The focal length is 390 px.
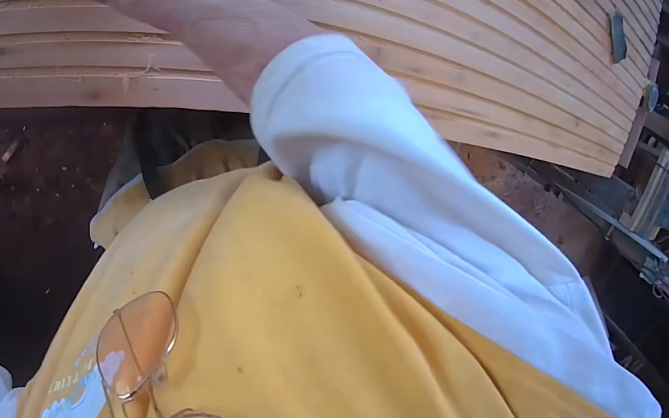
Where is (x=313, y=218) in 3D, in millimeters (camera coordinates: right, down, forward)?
(-11, 5, 196)

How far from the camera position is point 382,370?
0.438 ft

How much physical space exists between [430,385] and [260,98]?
0.659 ft

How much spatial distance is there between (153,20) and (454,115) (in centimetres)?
40.3

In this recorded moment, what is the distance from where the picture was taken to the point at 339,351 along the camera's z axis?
14.2 centimetres

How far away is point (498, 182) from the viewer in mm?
1915

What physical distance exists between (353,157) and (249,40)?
0.10 metres

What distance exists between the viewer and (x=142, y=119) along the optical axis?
61.9 centimetres

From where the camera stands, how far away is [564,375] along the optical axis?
117mm

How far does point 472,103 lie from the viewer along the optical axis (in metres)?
0.51

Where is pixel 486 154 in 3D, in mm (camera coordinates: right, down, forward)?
(787, -276, 1869)

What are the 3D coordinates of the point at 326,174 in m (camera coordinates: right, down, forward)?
(-0.005, -0.023, 0.255)

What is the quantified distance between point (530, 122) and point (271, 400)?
62.3 cm

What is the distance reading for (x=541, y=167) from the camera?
149.7cm

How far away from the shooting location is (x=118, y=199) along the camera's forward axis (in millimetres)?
473

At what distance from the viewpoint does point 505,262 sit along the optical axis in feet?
0.59
